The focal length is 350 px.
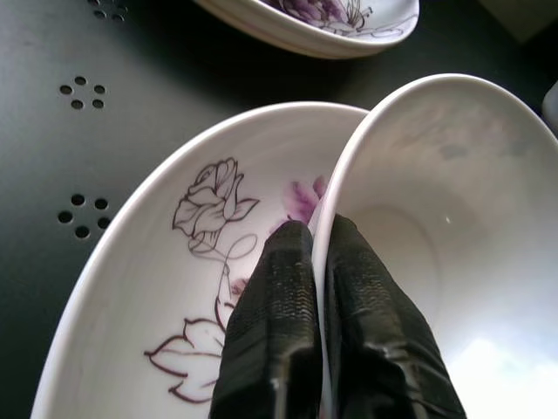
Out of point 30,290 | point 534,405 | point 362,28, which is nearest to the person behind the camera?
point 30,290

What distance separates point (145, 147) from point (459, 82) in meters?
0.109

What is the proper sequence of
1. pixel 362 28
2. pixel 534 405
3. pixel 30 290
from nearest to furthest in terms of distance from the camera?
pixel 30 290 → pixel 534 405 → pixel 362 28

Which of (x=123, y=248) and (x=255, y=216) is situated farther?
(x=255, y=216)

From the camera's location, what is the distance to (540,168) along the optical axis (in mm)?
125

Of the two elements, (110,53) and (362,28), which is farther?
(362,28)

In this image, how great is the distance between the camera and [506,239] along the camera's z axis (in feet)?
0.467

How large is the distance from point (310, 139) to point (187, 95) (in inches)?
2.23

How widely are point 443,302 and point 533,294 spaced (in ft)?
0.109

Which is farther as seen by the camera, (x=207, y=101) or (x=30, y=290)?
(x=207, y=101)

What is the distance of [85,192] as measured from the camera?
0.120m

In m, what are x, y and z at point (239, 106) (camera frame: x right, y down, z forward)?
(-0.018, -0.043, 0.155)

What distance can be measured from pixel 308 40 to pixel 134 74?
76mm

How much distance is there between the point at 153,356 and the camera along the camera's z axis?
103 mm

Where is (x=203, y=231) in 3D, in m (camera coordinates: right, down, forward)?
(-0.027, 0.009, 0.123)

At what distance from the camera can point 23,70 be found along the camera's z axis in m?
0.131

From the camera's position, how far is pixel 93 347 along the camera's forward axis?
9.1 centimetres

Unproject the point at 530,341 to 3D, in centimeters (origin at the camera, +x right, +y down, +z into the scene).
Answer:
(9.8, 5.3, 13.6)

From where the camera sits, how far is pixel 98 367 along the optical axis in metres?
0.091

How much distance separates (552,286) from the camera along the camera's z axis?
0.442ft

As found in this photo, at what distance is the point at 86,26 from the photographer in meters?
0.150

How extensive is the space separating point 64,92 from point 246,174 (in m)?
0.079

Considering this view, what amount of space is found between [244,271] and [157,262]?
0.100 feet
